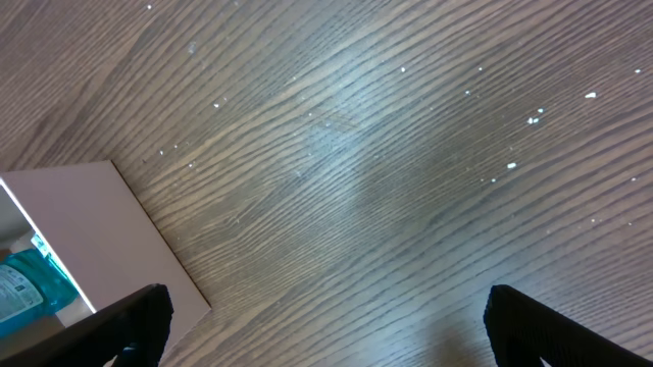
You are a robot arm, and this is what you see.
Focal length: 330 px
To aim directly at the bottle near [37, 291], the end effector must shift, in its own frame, down.
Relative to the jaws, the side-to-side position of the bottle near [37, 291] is 0.290m to the left.
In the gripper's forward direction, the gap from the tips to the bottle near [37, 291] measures 0.181m.
